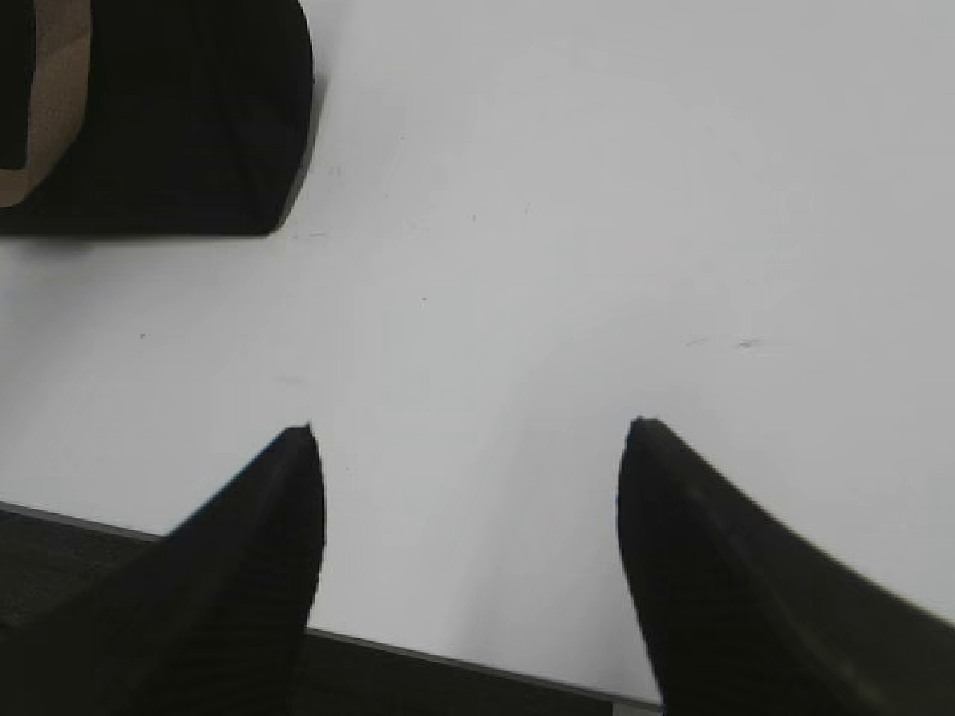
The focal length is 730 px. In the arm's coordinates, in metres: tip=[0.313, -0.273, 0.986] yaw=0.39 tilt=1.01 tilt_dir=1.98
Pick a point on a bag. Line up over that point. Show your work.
Bag: pixel (179, 120)
Going straight down, the gripper lands at: (480, 690)
Offset right in the image ≈ -0.146 m
Offset up in the image ≈ 0.252 m
Image right, in the arm's axes = (cos(yaw), sin(yaw)) = (cos(0.39), sin(0.39)) = (0.925, 0.380)
Image up, in the arm's axes = (-sin(yaw), cos(yaw)) = (-0.380, 0.925)
Move = offset right × image right + offset up × image up = -0.146 × (0.925, 0.380) + 0.252 × (-0.380, 0.925) = (-0.231, 0.178) m
Target = tip + move = (0.313, -0.273) + (-0.231, 0.178) = (0.082, -0.095) m
Distance to move = √((-0.231)² + 0.178²) = 0.292 m
Already lined up (within 0.02 m)? 0.292 ≥ 0.02, so no
